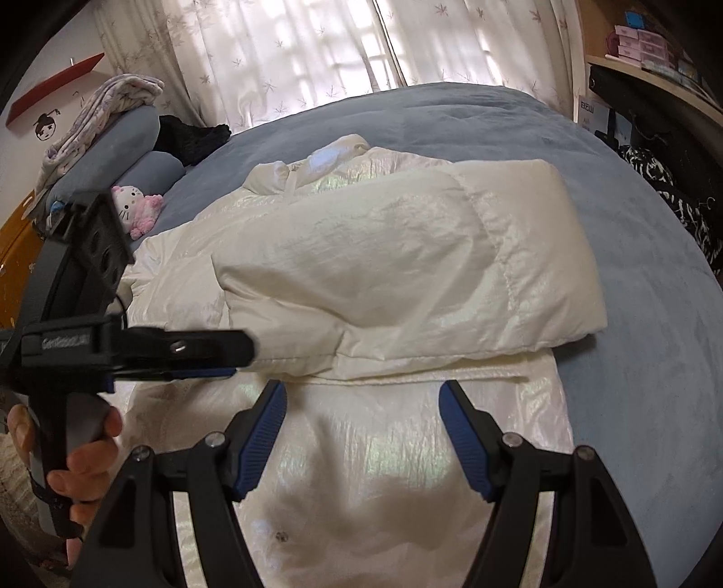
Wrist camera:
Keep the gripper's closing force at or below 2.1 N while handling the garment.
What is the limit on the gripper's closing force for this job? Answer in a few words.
2.1 N at most
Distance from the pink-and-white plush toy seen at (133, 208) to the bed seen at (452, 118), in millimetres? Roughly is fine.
948 millimeters
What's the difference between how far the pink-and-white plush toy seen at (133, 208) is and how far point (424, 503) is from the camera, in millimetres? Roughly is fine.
475 millimeters
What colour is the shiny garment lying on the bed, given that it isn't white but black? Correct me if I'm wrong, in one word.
White
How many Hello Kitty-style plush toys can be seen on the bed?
Just one
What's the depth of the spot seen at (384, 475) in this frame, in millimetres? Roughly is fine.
140 millimeters
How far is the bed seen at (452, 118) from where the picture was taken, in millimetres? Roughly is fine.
554 millimeters
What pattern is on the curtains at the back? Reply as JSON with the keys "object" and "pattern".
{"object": "curtains", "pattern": "scattered leaf or star-like shapes"}
